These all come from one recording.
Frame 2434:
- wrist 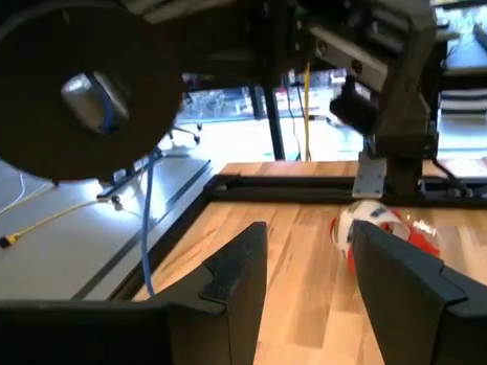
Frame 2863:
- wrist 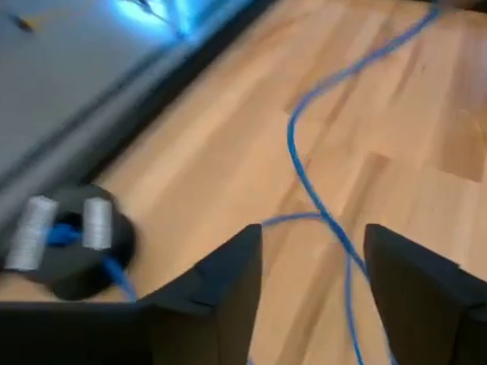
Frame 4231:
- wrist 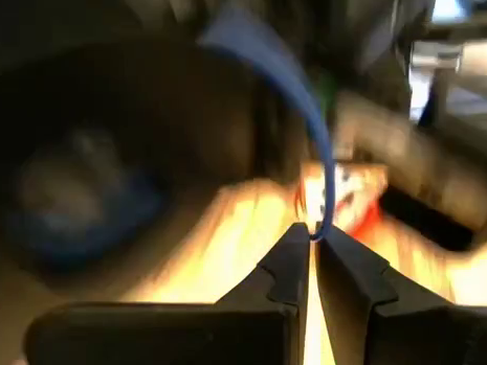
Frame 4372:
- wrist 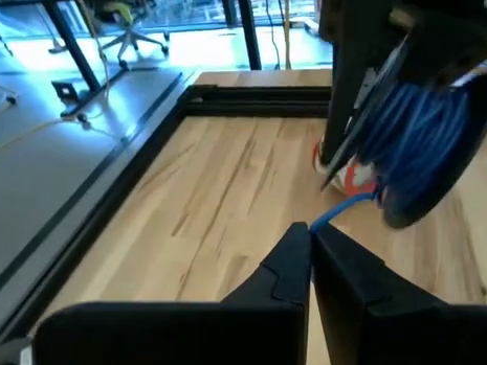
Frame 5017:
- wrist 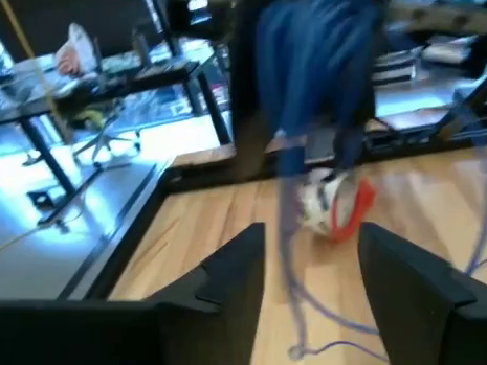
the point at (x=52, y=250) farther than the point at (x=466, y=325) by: 7.1 ft
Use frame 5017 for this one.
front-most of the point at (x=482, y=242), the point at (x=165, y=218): the point at (x=482, y=242)
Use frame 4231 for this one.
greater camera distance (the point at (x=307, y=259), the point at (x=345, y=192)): the point at (x=345, y=192)
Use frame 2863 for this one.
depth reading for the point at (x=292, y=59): 1.2 ft
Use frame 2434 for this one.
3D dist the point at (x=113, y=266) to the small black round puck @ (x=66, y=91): 6.7 ft
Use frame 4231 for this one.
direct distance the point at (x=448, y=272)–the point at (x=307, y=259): 1.2 ft
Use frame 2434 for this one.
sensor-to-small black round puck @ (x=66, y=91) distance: 0.4 ft
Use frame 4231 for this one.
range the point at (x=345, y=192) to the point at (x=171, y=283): 0.8 ft
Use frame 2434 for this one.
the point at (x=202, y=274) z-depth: 0.2 ft
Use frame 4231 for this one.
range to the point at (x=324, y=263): 0.3 ft
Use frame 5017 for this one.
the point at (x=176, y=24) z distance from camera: 0.7 ft
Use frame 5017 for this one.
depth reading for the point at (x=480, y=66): 0.5 ft
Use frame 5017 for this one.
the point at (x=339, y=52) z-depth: 0.3 ft
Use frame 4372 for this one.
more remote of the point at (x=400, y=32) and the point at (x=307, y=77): the point at (x=307, y=77)
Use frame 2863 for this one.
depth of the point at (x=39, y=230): 0.7 ft
